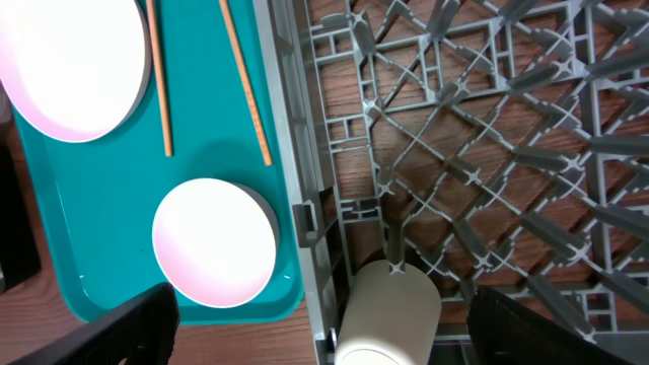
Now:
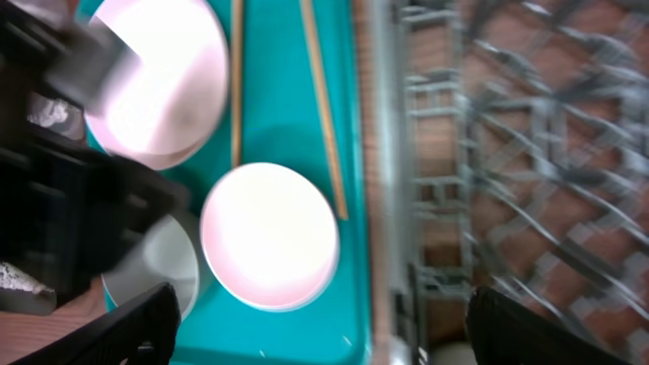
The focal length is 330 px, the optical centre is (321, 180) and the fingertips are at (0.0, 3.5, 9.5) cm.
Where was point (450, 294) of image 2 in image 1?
[367, 220]
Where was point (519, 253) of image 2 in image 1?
[424, 179]
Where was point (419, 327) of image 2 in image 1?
[343, 263]
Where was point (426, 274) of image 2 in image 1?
[344, 205]
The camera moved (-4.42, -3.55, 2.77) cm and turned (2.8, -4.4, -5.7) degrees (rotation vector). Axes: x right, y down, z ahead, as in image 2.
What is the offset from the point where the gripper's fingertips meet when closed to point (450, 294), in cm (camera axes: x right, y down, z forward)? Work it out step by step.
Match in image 1: (367, 220)
Lens distortion: small
Corrected for the turn = (367, 220) rotated by (-2.8, 4.4, 5.7) degrees = (388, 243)
Shift in x = 388 - 450 = -62 px
Pixels from centre = 388 - 321 = 67 px
Depth = (focal length * move right - pixels from centre * move ahead) / shift = (330 * (-4.42) - 67 * 2.77) / (-62) = (-1458.6 - 185.59) / (-62) = -1644.19 / (-62) = 26.5 cm
Right of the camera = (x - centre x) * depth / focal length = (450 - 321) * 26.5 / 330 = 10.4 cm
Down from the camera = (y - centre y) * depth / focal length = (294 - 180) * 26.5 / 330 = 9.2 cm
Offset = (right, down, depth) - fingertips = (10.4, 9.2, 26.5) - (0.0, 3.5, 9.5) = (10.4, 5.7, 17.0) cm
Would closing now pinch that exact spot? no
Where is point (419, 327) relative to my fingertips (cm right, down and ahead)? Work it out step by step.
Match in image 1: (343, 263)
Lens distortion: small
Corrected for the turn = (343, 263) rotated by (-2.8, 4.4, 5.7) degrees = (360, 284)
Shift in x = 360 - 419 = -59 px
Pixels from centre = 360 - 321 = 39 px
Depth = (focal length * move right - pixels from centre * move ahead) / shift = (330 * (-4.42) - 39 * 2.77) / (-59) = (-1458.6 - 108.03) / (-59) = -1566.63 / (-59) = 26.6 cm
Right of the camera = (x - centre x) * depth / focal length = (419 - 321) * 26.6 / 330 = 7.9 cm
Down from the camera = (y - centre y) * depth / focal length = (327 - 180) * 26.6 / 330 = 11.8 cm
Offset = (right, down, depth) - fingertips = (7.9, 11.8, 26.6) - (0.0, 3.5, 9.5) = (7.9, 8.3, 17.1) cm
Would closing now pinch that exact spot? no
